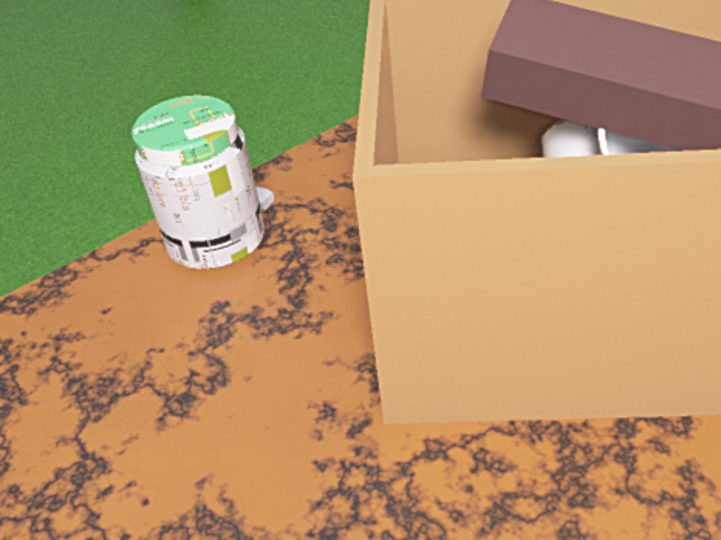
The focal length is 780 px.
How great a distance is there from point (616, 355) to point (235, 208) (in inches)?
10.35

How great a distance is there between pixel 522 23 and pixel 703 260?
0.502ft

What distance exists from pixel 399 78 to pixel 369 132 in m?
0.169

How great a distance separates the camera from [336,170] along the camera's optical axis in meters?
0.622

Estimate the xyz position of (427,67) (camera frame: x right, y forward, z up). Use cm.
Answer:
(4.3, 49.6, 13.1)

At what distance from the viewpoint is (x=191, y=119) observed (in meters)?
0.500

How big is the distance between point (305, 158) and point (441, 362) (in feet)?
0.952

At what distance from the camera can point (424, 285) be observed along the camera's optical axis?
14.29 inches

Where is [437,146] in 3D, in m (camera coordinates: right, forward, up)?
(0.053, 0.537, 0.086)

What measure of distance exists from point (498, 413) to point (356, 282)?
14.4 centimetres

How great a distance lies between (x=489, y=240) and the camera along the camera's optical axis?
13.47 inches

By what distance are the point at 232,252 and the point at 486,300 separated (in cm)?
22.6

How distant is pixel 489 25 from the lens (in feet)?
1.554

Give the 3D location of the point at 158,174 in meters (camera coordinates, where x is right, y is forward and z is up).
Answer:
(-0.127, 0.492, 0.060)

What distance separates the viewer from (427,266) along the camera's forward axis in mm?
355

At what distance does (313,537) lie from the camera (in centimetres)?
39.2

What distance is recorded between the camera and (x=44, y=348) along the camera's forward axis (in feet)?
1.664

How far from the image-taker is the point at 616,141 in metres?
0.432
